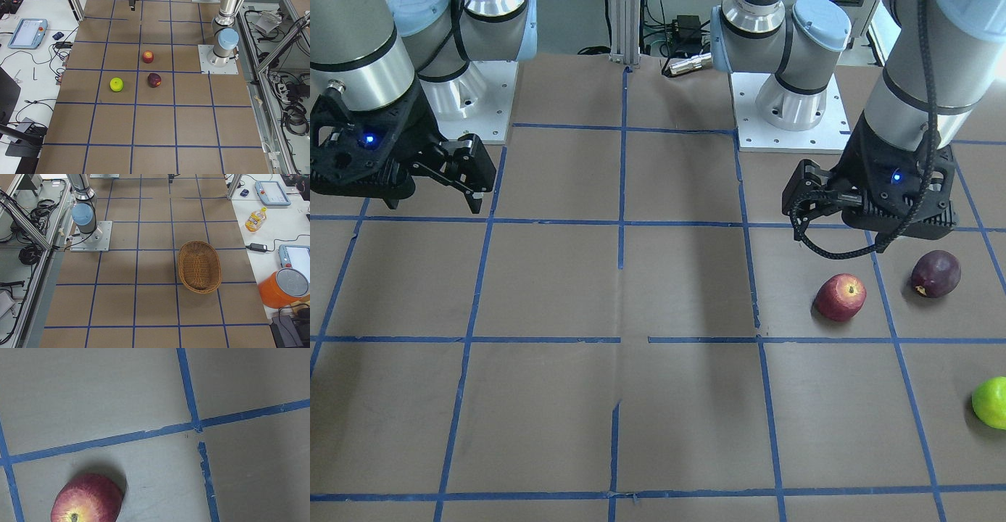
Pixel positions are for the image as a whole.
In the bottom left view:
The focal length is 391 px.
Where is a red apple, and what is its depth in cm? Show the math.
Position in the image: (86, 509)
Opposite edges: (59, 493), (115, 521)
Apparent size = sqrt((115 - 59)**2 + (521 - 493)**2) = 63 px
Physical size ~ 7.0 cm
Distance from the camera = focal length * physical size / apparent size = 391 * 7.0 / 63 = 43.4 cm
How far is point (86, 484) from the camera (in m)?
0.433
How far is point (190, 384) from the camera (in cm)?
46.6
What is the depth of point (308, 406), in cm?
46.4
